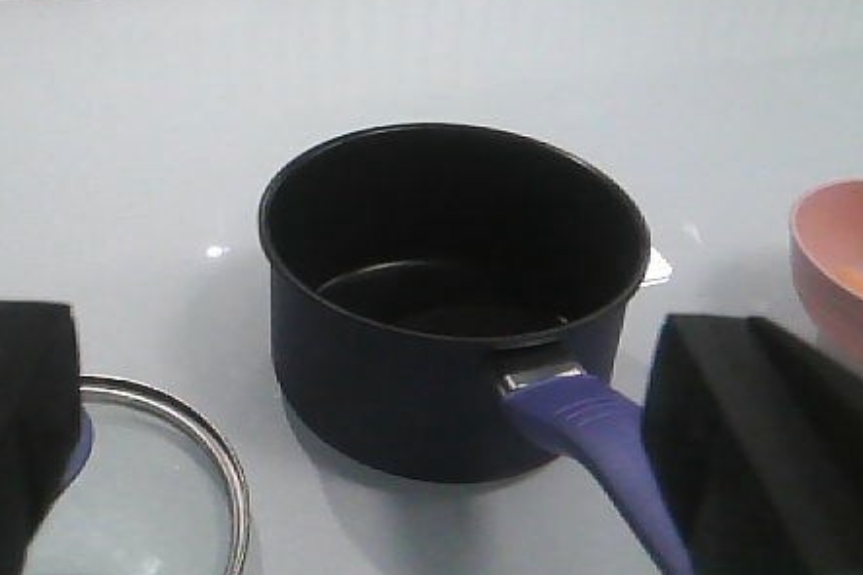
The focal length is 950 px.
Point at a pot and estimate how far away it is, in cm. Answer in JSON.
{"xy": [458, 266], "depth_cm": 51.4}
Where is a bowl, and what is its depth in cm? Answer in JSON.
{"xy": [862, 230], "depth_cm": 51.2}
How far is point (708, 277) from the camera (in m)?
0.527
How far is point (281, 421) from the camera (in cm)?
43.0
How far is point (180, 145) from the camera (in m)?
0.642
